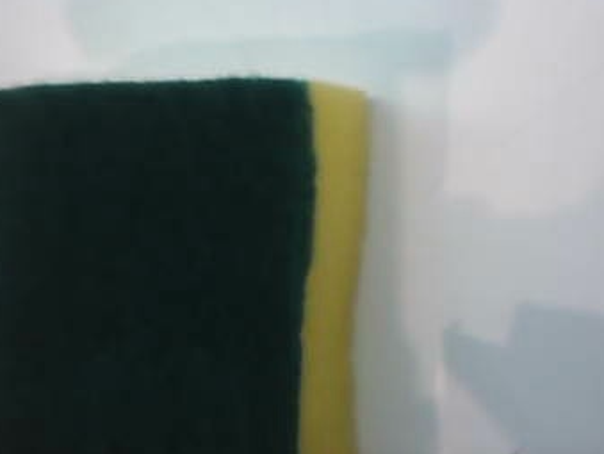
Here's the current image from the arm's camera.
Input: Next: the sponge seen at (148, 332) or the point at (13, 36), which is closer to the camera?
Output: The sponge seen at (148, 332)
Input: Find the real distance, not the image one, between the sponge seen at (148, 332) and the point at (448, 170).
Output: 63 mm
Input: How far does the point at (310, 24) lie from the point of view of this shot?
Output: 163 mm
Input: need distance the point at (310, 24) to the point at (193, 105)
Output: 36 mm
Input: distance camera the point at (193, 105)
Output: 141 mm
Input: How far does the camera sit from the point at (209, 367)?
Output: 143 mm
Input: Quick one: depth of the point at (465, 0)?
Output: 150 mm
